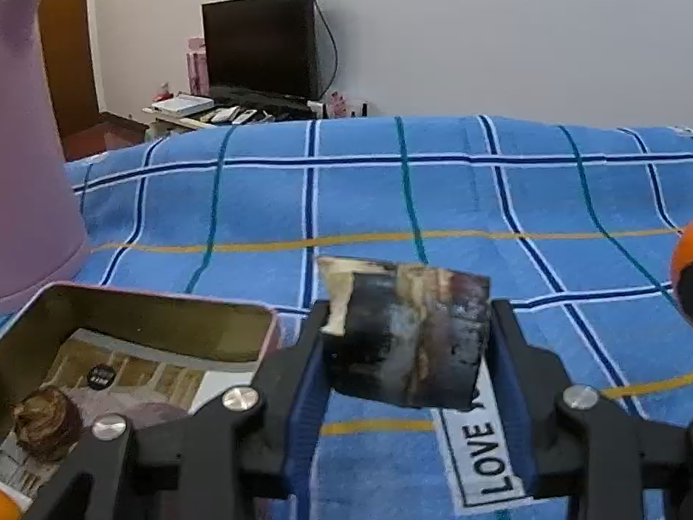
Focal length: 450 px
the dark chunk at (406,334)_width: 3.9 centimeters.
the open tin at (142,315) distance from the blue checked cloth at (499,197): 27.7 centimeters.
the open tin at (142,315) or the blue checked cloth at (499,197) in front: The open tin.
